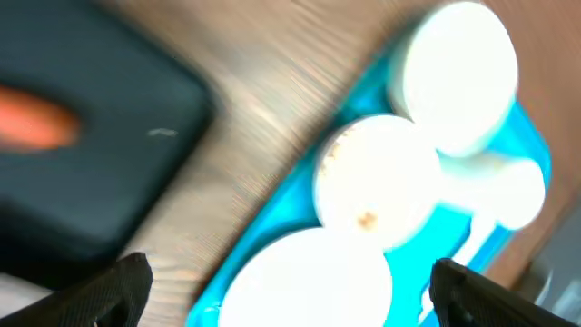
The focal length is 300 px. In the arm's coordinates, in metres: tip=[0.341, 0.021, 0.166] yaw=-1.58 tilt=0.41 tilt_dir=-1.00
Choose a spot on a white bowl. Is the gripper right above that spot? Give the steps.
White bowl: at (313, 282)
Spot straight below the gripper: (222, 157)
Offset right in the image ≈ 0.088 m
Offset up in the image ≈ -0.140 m
Image right, in the arm's axes = (cos(yaw), sin(yaw)) = (cos(-1.58), sin(-1.58)) = (-0.009, -1.000)
Image up, in the arm's axes = (-sin(yaw), cos(yaw)) = (1.000, -0.009)
Move = offset right × image right + offset up × image up = 0.088 × (-0.009, -1.000) + (-0.140) × (1.000, -0.009) = (-0.141, -0.087) m
Goal = tip + move = (0.341, 0.021) + (-0.141, -0.087) = (0.200, -0.066) m
Length of the move = √((-0.141)² + (-0.087)²) = 0.166 m
Lined up (within 0.02 m)? 0.166 ≥ 0.02, so no
